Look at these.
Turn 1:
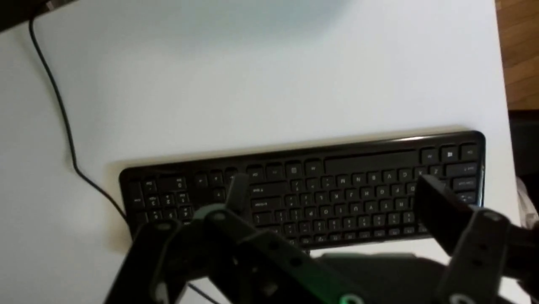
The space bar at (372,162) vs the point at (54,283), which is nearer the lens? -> the space bar at (372,162)
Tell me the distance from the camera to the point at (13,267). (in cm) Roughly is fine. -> about 45 cm
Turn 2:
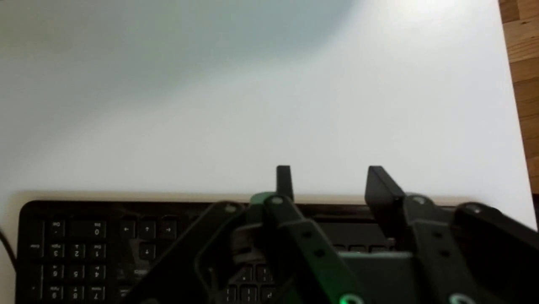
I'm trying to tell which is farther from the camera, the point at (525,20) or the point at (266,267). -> the point at (525,20)
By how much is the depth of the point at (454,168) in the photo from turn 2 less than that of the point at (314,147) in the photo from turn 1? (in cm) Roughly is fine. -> 8 cm
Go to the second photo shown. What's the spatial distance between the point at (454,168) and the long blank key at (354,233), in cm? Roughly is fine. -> about 12 cm
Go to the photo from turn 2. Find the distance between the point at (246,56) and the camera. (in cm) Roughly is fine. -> about 29 cm
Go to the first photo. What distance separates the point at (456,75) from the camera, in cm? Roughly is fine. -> about 36 cm
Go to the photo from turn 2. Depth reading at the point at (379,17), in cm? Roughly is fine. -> about 29 cm
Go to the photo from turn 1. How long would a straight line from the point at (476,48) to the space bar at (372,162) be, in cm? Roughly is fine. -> about 17 cm
